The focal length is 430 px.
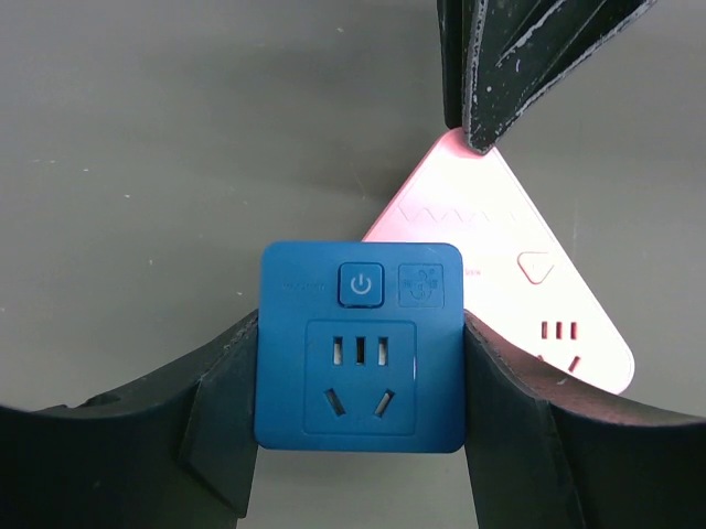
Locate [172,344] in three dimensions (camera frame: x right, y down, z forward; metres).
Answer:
(-0.085, 0.036, 0.197)

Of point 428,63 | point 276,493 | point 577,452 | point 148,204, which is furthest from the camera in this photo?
point 428,63

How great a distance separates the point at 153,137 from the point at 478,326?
0.185m

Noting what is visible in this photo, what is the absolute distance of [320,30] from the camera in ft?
0.764

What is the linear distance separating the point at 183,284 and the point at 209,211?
0.038 metres

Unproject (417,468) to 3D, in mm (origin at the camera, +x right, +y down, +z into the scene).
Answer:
(26, 91, 192)

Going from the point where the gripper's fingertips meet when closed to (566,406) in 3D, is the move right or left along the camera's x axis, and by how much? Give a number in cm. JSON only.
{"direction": "right", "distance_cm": 3.2}

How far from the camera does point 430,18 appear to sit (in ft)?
0.780

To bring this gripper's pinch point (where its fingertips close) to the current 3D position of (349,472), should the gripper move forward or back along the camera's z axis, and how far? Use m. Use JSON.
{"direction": "forward", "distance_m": 0.041}

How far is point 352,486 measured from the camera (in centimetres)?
18.9

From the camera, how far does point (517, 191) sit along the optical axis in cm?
18.0

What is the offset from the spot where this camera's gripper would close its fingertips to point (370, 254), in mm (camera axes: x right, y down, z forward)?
(2, -22, -24)

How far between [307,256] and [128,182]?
136 millimetres

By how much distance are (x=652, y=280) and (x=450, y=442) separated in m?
0.164

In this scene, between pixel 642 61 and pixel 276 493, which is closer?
pixel 276 493

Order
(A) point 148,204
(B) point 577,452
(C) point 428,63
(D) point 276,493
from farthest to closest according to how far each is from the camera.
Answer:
(C) point 428,63, (A) point 148,204, (D) point 276,493, (B) point 577,452

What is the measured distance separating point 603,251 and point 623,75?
10.4cm

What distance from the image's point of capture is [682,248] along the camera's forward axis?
0.719 ft

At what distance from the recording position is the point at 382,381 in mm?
118

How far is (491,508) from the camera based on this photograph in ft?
0.332

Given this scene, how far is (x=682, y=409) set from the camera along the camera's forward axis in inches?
8.01

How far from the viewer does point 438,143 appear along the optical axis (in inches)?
7.16

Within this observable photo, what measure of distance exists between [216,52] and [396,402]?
0.205 meters

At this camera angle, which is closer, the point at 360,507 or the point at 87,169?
the point at 360,507

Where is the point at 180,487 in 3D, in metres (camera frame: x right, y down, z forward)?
(-0.031, 0.039, 0.074)

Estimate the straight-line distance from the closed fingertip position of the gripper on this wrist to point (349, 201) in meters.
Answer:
0.083
